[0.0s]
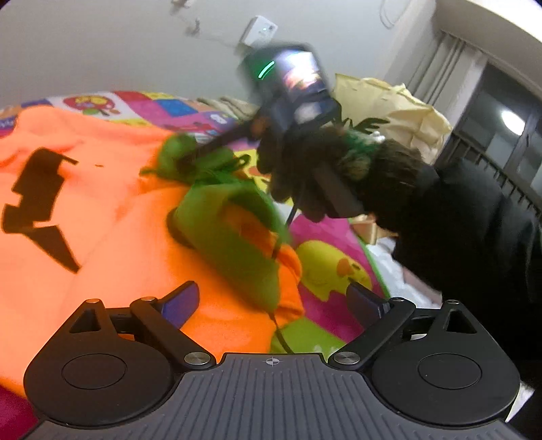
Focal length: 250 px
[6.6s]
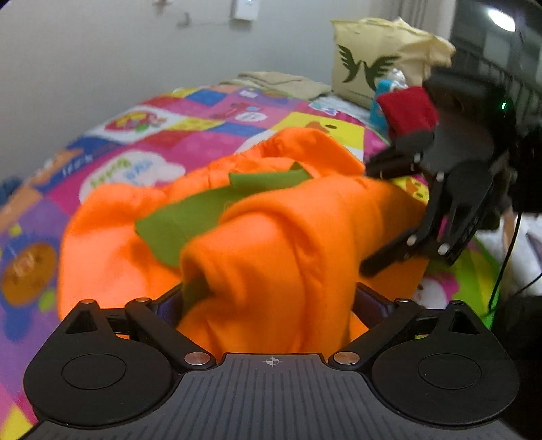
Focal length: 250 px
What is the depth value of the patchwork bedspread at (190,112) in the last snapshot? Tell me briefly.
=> 526 millimetres, roughly.
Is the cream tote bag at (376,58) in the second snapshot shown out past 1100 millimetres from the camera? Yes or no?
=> no
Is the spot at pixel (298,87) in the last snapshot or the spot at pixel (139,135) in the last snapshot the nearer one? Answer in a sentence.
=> The spot at pixel (139,135) in the last snapshot is closer.
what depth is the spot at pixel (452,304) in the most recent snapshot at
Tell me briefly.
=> 80 millimetres from the camera.
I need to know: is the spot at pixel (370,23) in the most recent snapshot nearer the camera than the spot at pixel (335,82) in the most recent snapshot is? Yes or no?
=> yes
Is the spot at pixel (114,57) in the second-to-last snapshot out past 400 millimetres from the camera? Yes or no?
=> yes
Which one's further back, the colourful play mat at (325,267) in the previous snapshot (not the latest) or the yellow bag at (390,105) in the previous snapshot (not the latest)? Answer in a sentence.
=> The yellow bag is more distant.
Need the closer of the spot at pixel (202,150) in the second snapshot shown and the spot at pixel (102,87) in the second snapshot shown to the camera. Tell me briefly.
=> the spot at pixel (202,150) in the second snapshot shown
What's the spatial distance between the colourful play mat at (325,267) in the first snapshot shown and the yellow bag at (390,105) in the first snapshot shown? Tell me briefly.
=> Straight line: 657 millimetres.
